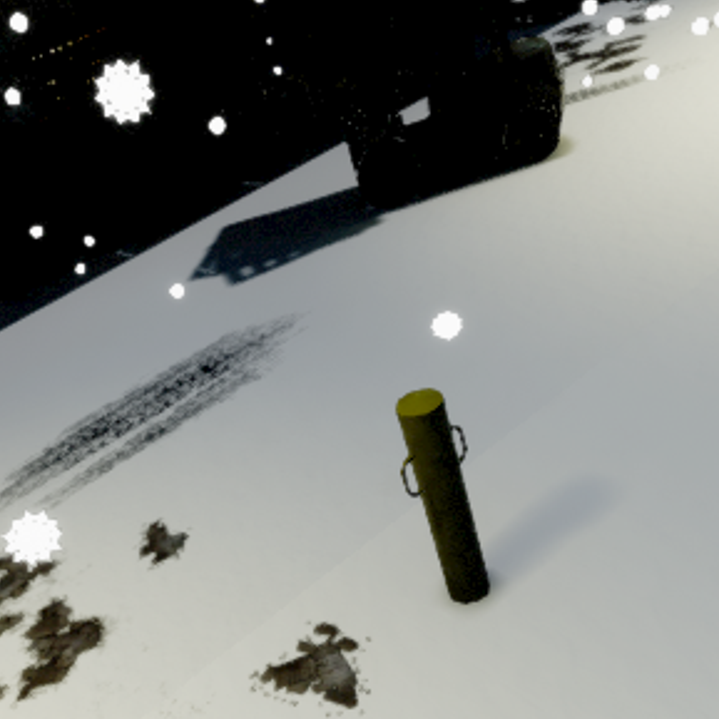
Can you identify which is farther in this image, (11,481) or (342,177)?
(342,177)

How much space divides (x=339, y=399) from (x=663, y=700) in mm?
3716

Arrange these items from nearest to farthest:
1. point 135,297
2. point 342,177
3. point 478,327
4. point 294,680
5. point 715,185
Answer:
point 294,680 < point 478,327 < point 715,185 < point 135,297 < point 342,177

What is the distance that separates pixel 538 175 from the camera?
9790 mm

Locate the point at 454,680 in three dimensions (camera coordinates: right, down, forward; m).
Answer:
(0.43, 1.49, 3.56)

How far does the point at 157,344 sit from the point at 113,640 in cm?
462

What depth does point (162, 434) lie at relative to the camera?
6.85 m

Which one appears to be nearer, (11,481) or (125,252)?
(11,481)

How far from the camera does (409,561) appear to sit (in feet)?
14.3

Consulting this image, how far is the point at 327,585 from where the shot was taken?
4340mm

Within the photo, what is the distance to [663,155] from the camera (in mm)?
9150

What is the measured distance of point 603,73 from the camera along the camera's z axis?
12783 mm

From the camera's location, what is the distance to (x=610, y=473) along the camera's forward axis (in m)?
4.57

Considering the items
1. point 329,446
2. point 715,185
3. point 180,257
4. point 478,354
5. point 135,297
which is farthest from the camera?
point 180,257

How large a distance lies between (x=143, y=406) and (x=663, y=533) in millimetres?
4944

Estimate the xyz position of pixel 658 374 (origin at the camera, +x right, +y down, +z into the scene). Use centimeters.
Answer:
(185, 14, 532)

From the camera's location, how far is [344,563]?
4474 millimetres

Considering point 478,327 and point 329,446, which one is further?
point 478,327

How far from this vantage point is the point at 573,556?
4083 millimetres

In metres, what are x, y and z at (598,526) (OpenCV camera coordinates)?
(1.23, 0.89, 4.23)

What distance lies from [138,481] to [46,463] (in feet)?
4.28

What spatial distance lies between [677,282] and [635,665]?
3.93 metres

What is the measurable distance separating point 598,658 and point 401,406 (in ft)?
4.62
